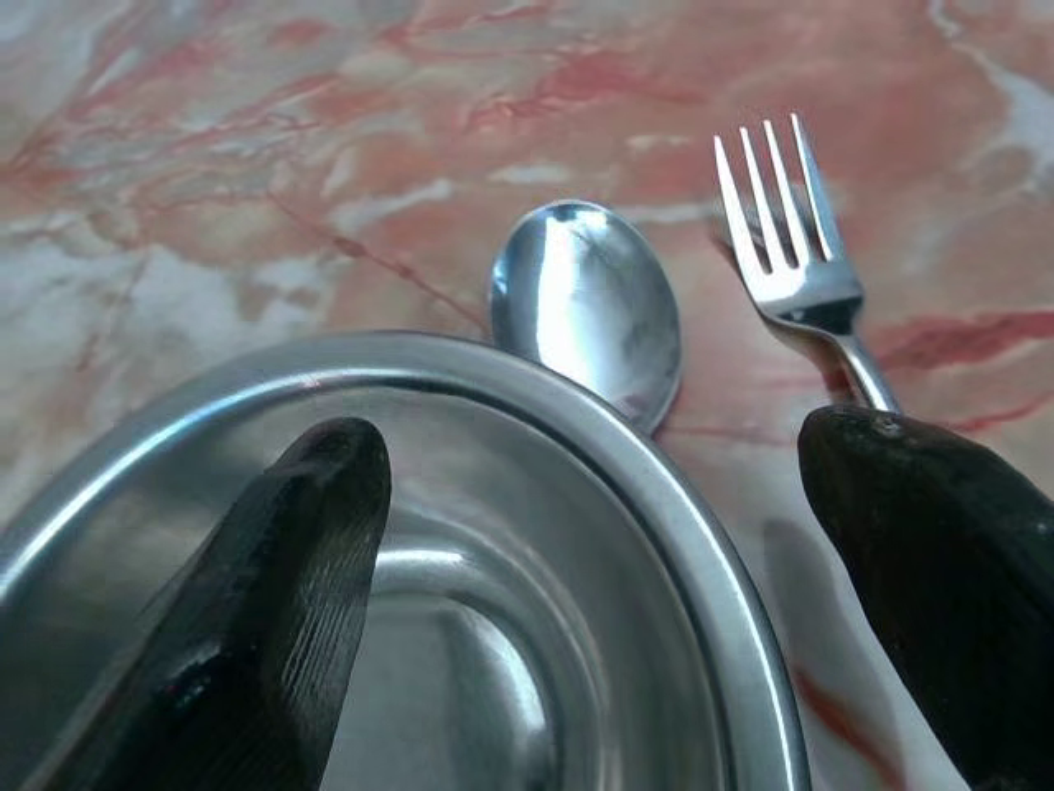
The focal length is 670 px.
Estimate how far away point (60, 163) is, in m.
0.24
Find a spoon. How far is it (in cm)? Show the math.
Location: (583, 304)
Edge pixels: (504, 249), (681, 353)
Apparent size = sqrt((681 - 504)**2 + (353 - 249)**2) = 205 px
True size ~ 4.4 cm
Distance = focal length * true size / apparent size = 670 * 4.4 / 205 = 14.4 cm
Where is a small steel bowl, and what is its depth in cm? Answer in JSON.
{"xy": [568, 633], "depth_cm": 11.4}
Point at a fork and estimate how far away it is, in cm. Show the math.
Location: (811, 295)
Edge pixels: (749, 294), (847, 259)
Apparent size = sqrt((847 - 749)**2 + (294 - 259)**2) = 104 px
True size ~ 2.2 cm
Distance = focal length * true size / apparent size = 670 * 2.2 / 104 = 14.2 cm
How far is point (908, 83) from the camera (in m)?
0.18
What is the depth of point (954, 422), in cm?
12.8
